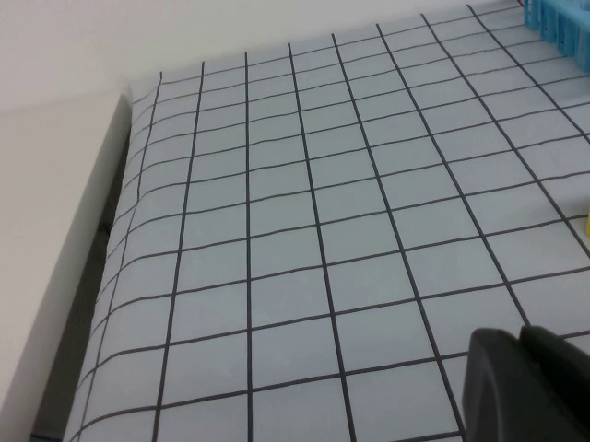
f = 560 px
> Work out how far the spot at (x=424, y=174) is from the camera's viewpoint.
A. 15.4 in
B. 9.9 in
A
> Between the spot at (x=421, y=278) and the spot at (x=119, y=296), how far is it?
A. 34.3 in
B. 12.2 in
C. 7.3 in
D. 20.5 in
C
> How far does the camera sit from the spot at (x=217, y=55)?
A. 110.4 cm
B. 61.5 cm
B
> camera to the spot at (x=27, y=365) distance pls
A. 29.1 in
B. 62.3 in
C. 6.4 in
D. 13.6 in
D
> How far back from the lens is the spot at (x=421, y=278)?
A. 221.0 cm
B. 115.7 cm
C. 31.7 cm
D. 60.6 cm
C
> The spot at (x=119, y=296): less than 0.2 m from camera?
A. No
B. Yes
A
